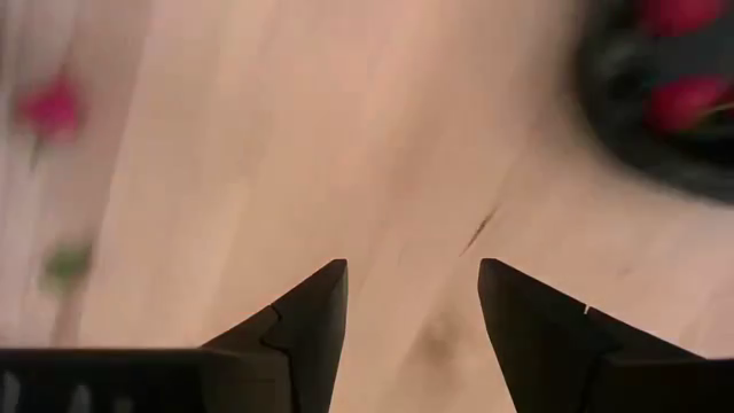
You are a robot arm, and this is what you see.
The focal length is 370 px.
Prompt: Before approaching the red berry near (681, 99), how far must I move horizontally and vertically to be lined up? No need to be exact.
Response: The offset is 6 in to the right and 2 in up.

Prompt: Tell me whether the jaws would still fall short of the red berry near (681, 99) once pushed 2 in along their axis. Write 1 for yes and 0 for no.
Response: 1

